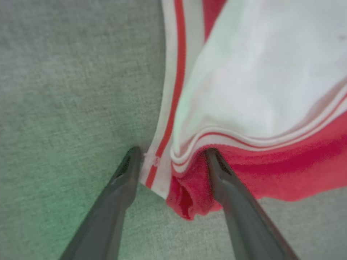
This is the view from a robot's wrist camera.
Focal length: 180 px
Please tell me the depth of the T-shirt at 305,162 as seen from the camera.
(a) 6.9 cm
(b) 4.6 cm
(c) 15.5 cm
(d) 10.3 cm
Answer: d
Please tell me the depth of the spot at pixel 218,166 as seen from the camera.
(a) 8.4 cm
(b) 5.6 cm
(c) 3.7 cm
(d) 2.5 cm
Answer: a
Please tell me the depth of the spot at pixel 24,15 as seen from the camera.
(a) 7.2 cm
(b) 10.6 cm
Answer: a
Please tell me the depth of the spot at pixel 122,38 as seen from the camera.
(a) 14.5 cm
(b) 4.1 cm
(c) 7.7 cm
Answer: c
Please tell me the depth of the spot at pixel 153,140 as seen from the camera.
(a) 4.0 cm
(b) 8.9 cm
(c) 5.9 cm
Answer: b
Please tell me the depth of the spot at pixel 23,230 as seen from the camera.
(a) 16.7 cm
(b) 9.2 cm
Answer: b
